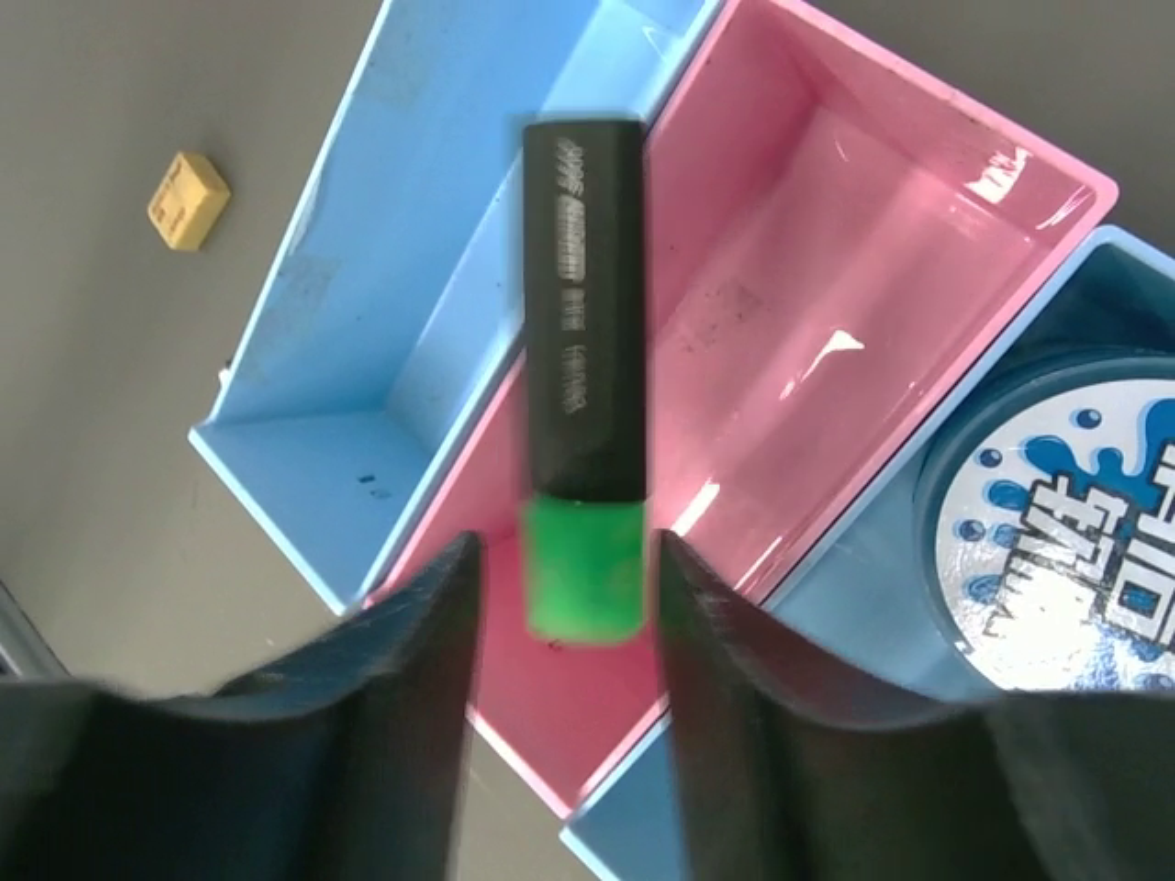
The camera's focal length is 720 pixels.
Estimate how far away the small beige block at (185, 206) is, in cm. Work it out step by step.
Real span ≈ 3.7 cm
Edges: (166, 242), (211, 162)
Apparent span = sqrt((211 - 166)^2 + (242 - 162)^2) = 92 px
Distance = focal length * real span / apparent span = 720 * 3.7 / 92 = 29.0 cm
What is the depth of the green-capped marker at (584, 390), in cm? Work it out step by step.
Real span ≈ 9.7 cm
Edges: (584, 122), (584, 643)
Apparent span = 643 - 122 = 521 px
Distance = focal length * real span / apparent span = 720 * 9.7 / 521 = 13.4 cm
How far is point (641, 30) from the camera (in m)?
0.20
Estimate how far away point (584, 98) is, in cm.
21.6
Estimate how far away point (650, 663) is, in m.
0.22
